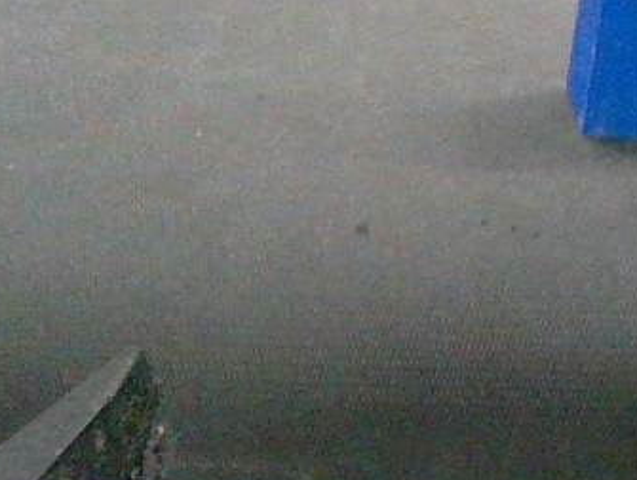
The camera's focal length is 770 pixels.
Operator: 70 cm: is the point at (x=16, y=162) farther than that from the camera? Answer in JSON.
Robot: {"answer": false}
Operator: closer to camera: the point at (x=208, y=290) or the point at (x=421, y=35)? Answer in JSON.
Robot: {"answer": "point at (x=208, y=290)"}
Operator: What is the distance between the camera and the point at (x=212, y=212) (centimeters)? Answer in JSON.
Robot: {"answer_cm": 25.9}
Operator: How far is the point at (x=183, y=204) from me, looking through this camera (centimeters)? Answer in JSON.
Robot: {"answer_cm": 26.4}
Operator: please estimate depth for the point at (x=518, y=271)
(in centimeters) Answer in JSON.
Robot: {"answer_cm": 22.8}
Operator: Estimate, in the real 3D scene, the distance from the point at (x=269, y=439) to the point at (x=183, y=204). (in centimeters) Answer in JSON.
Robot: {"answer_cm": 8.6}
Operator: distance the point at (x=16, y=162) and the point at (x=518, y=271)
(in centimeters) Answer in JSON.
Robot: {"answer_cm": 18.3}
